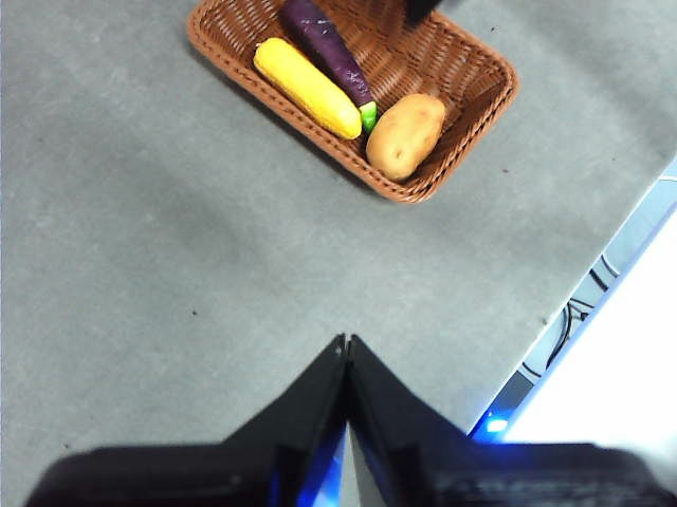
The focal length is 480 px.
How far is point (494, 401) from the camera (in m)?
0.45
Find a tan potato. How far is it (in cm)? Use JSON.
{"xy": [404, 136], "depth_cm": 45.8}
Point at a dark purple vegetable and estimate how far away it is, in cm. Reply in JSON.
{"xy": [323, 43], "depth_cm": 47.7}
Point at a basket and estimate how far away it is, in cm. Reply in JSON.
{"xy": [465, 69], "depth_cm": 49.8}
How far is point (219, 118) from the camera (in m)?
0.51
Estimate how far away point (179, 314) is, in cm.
44.0
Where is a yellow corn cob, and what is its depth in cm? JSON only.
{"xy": [308, 87], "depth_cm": 46.0}
